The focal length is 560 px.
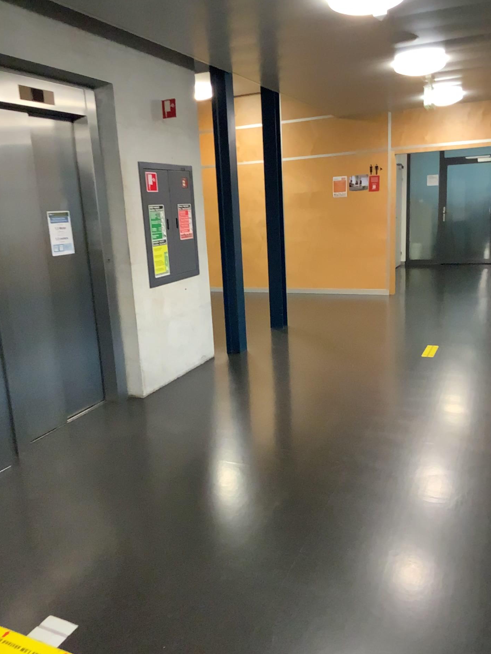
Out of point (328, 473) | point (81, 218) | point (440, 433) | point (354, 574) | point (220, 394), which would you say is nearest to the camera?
point (354, 574)

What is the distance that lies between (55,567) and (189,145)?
3685mm

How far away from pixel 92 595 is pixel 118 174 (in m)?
2.88

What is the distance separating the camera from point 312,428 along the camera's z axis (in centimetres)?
359

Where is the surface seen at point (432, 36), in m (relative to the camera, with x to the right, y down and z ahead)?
(1.31, -2.03, 3.85)

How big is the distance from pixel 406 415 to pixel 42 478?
7.54ft

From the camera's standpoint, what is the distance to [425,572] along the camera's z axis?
2.17 meters

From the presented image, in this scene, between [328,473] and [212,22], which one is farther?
[212,22]

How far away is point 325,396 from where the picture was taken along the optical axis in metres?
4.12

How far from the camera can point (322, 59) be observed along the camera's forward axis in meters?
4.44

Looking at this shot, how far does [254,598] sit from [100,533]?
2.76 feet

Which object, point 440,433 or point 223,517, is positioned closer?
point 223,517

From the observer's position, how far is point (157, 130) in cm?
443

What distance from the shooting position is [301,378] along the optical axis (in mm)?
4543

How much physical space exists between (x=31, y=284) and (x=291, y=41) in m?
2.46

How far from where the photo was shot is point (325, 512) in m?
2.62

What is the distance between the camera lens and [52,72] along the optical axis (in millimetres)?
3446

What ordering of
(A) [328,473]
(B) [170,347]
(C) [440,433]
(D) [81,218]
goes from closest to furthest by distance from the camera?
(A) [328,473], (C) [440,433], (D) [81,218], (B) [170,347]

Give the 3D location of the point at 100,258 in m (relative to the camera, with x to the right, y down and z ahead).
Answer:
(-1.08, -0.51, 4.14)

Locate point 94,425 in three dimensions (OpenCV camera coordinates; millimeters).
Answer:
(-1030, 677, 3811)

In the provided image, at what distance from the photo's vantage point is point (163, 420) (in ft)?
12.8

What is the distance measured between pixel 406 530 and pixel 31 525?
1.72 meters

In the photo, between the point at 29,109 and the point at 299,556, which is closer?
the point at 299,556
